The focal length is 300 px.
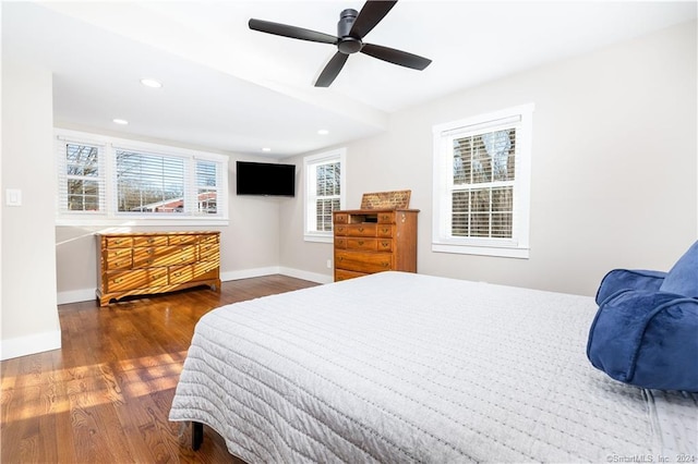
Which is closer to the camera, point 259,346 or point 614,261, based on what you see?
point 259,346

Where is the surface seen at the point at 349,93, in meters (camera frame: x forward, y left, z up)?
(3.43, -0.01, 1.58)

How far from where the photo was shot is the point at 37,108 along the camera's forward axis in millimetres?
2342

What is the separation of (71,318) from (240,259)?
247cm

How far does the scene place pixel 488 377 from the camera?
77 centimetres

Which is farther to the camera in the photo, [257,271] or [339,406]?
[257,271]

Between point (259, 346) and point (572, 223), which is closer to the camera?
point (259, 346)

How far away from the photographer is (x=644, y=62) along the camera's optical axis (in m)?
2.31

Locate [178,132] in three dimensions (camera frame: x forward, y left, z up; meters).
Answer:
(4.13, 2.34, 1.37)

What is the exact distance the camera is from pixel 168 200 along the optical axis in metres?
4.67

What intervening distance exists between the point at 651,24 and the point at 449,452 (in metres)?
3.23

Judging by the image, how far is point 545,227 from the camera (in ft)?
9.09

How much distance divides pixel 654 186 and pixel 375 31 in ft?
7.91

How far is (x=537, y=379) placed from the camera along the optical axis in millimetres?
762

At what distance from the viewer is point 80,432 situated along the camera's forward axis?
147cm

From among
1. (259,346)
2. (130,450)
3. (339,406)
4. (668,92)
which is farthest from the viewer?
(668,92)

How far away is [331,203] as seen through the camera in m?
5.09

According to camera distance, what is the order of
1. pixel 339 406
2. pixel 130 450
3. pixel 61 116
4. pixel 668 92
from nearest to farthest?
pixel 339 406 < pixel 130 450 < pixel 668 92 < pixel 61 116

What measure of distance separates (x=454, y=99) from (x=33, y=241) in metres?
4.07

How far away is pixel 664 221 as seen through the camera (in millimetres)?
2229

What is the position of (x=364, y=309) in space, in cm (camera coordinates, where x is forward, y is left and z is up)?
(137, -7, -35)

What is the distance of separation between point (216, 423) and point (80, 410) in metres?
1.11

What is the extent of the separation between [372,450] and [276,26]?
220 cm
